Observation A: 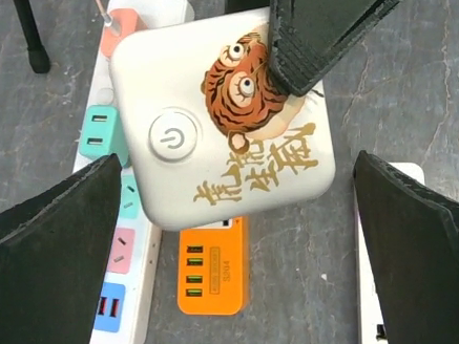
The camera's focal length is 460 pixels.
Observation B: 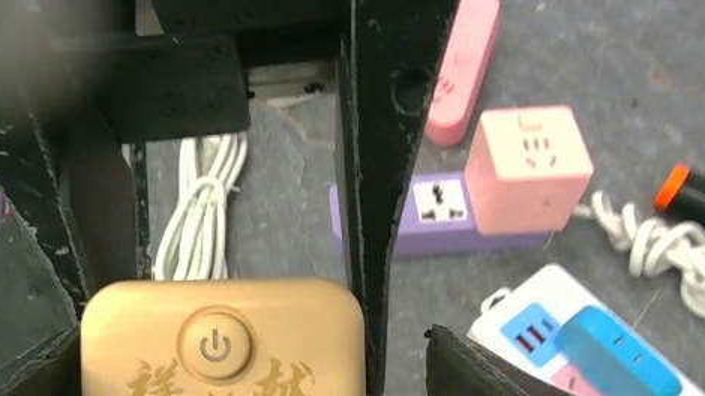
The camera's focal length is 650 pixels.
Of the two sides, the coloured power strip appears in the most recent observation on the right.
